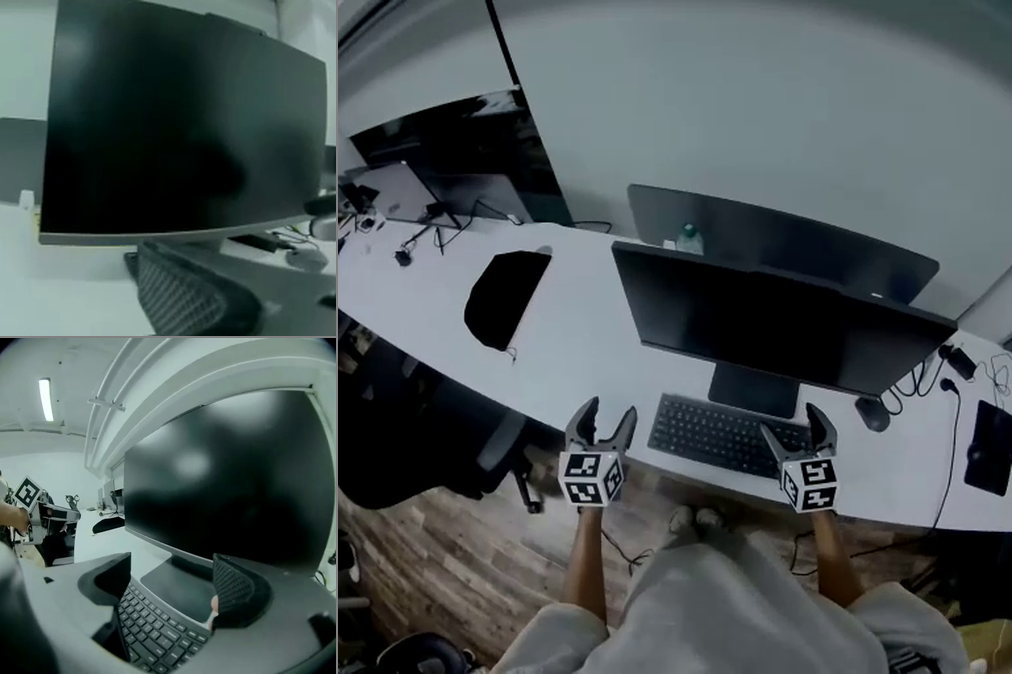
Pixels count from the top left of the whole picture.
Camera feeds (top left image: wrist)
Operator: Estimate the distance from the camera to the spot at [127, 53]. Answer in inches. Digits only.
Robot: 10.1
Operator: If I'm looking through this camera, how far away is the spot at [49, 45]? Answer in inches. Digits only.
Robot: 26.9
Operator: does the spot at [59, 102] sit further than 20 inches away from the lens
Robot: no
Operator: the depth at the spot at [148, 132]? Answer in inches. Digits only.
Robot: 11.3
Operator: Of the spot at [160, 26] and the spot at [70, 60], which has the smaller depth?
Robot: spot at [70, 60]
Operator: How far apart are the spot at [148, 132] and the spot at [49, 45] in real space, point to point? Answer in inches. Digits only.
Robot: 27.4
